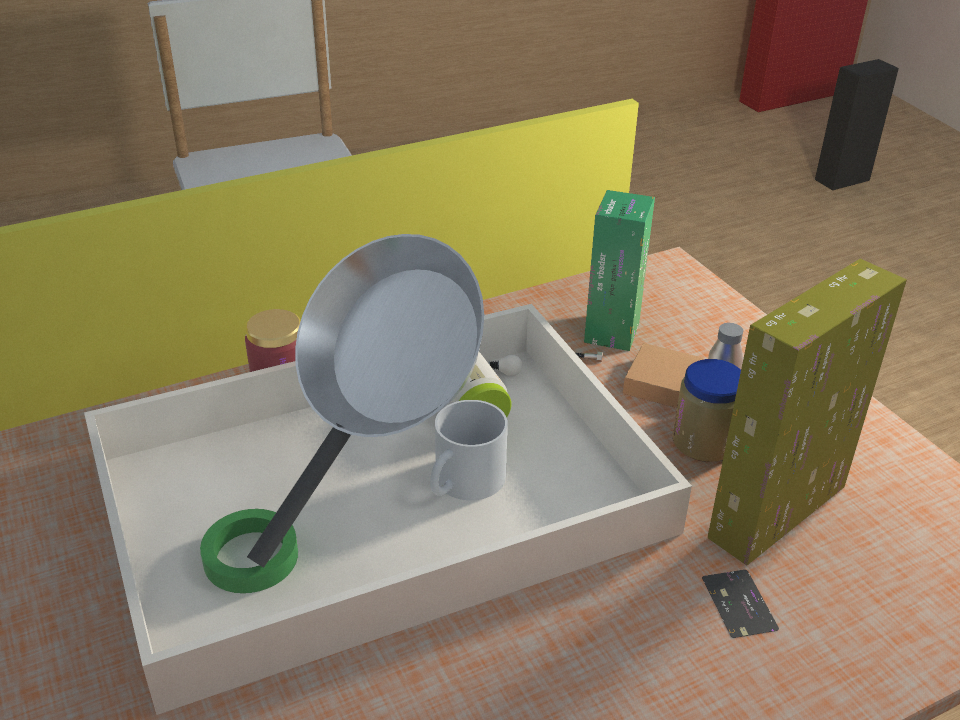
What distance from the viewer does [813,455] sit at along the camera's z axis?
3.772 ft

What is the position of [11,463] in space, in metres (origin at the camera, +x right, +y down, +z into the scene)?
(-0.579, 0.128, 1.291)

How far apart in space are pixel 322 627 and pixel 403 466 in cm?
29.3

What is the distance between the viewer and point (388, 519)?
1217 mm

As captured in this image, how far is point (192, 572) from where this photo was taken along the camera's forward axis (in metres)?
1.148

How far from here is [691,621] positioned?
110.6cm

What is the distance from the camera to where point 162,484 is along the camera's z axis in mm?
1260

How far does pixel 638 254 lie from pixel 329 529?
54.9cm

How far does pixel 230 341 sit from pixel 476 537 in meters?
0.627

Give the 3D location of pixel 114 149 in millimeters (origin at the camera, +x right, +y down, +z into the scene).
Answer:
(-1213, -698, 3467)

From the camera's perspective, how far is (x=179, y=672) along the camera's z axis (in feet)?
3.240

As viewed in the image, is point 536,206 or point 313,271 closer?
point 313,271

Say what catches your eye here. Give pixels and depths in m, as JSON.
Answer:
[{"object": "bulb", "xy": [508, 365], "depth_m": 1.421}, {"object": "card", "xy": [740, 603], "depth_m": 1.125}]

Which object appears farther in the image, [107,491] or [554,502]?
[554,502]

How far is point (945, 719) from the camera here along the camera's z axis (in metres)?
1.900

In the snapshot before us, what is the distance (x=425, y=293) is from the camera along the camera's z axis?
1209mm

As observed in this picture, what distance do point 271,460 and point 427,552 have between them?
0.822 ft

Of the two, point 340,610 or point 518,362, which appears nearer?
point 340,610
